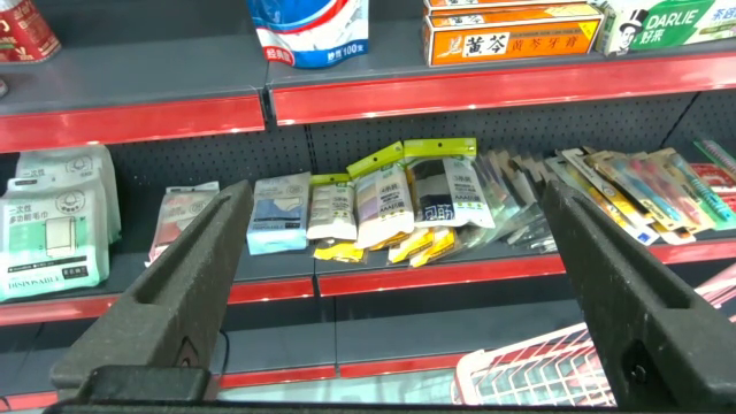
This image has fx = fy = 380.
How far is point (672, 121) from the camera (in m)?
0.895
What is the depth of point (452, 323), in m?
1.055
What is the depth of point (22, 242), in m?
0.721
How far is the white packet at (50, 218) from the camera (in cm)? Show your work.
Real size: about 23.4 cm
Opposite edges: (48, 177), (55, 291)
Apparent size = sqrt((55 - 48)^2 + (291 - 177)^2) = 114 px
Depth = focal length * real size / apparent size = 380 * 23.4 / 114 = 78.0 cm
